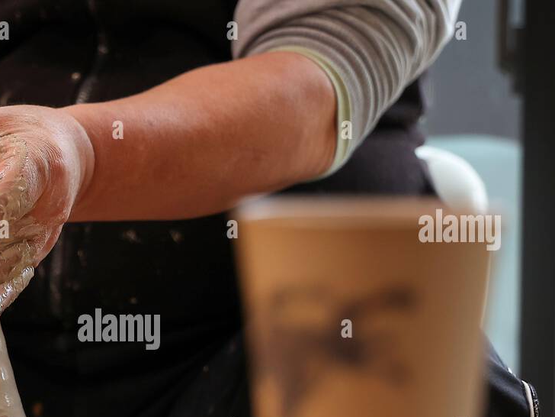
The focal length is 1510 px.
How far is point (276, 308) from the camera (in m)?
0.72
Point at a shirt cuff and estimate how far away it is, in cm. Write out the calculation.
Position in the image: (340, 106)
Edge pixels: (310, 49), (348, 157)
Span in the image = sqrt((348 - 310)^2 + (157 - 49)^2) = 114 px
Physical span: about 10.3 cm
Depth = focal length * physical span / span in the image = 1510 * 10.3 / 114 = 136.4 cm
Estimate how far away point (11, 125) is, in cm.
99.8
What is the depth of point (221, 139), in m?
1.30
